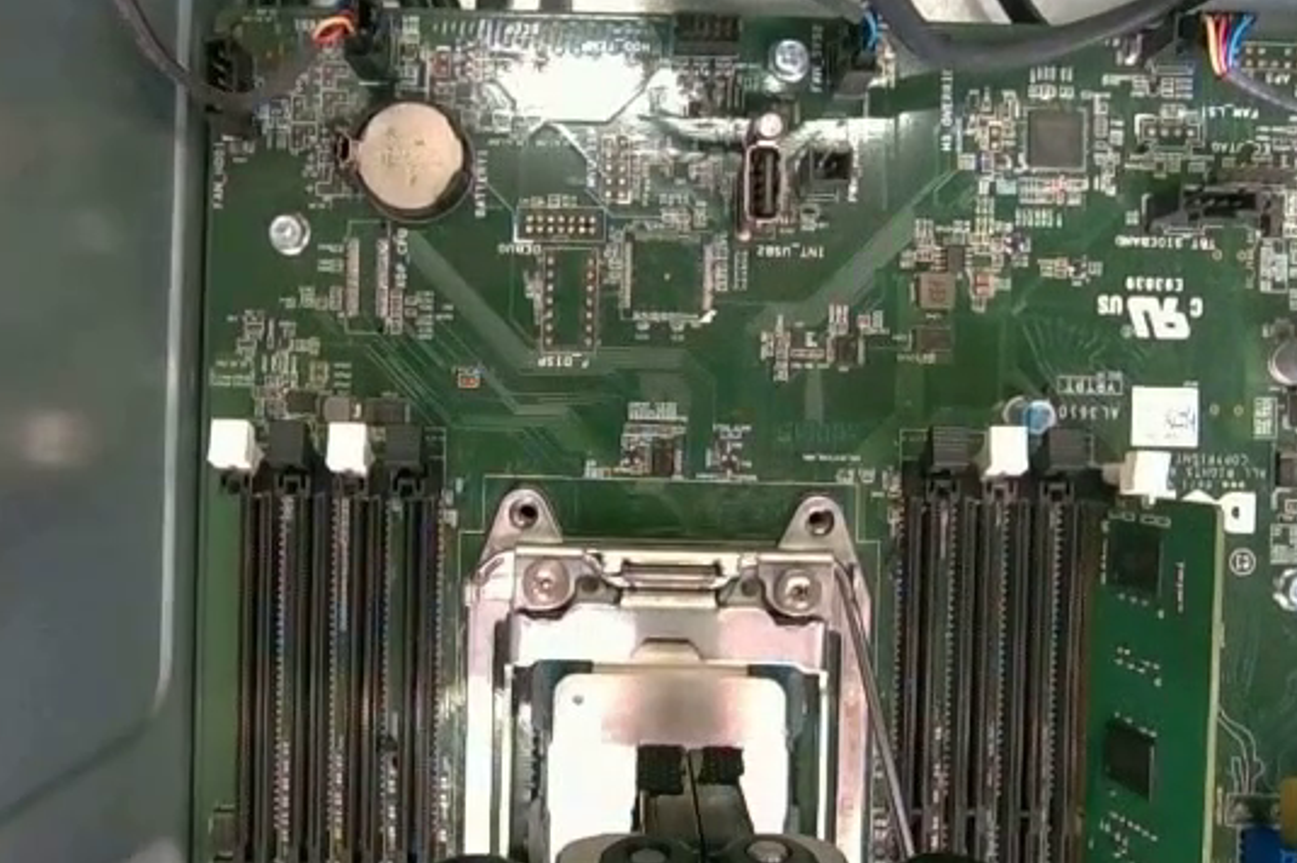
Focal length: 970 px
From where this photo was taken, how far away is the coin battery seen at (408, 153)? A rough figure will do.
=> Estimated at 177 mm.
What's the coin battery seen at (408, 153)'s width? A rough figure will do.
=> Looks like 21 mm.
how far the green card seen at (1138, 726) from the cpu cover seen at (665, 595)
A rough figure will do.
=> ~84 mm
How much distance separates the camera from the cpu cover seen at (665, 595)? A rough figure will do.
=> It's 177 mm away.
